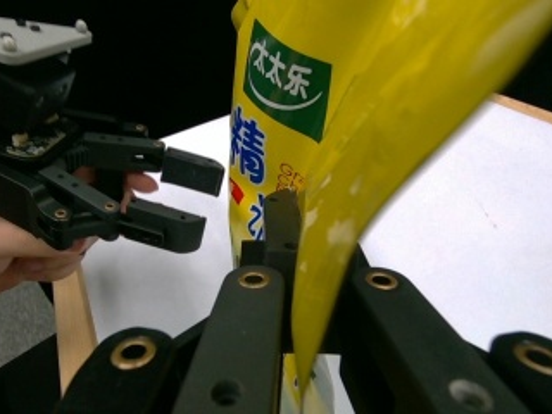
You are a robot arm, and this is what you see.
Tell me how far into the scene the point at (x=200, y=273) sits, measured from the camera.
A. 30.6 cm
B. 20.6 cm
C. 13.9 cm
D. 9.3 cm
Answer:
A.
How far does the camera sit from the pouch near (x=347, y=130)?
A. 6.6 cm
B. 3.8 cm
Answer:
A.
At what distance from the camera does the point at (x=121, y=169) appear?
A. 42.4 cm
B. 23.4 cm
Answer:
B.
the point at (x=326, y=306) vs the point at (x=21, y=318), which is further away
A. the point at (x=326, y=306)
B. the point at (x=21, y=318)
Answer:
B.
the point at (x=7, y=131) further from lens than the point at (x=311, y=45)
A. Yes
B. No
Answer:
A.
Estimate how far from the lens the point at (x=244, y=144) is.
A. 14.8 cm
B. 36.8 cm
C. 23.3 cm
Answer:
A.
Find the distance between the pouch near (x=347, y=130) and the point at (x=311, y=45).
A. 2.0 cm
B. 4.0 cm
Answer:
B.
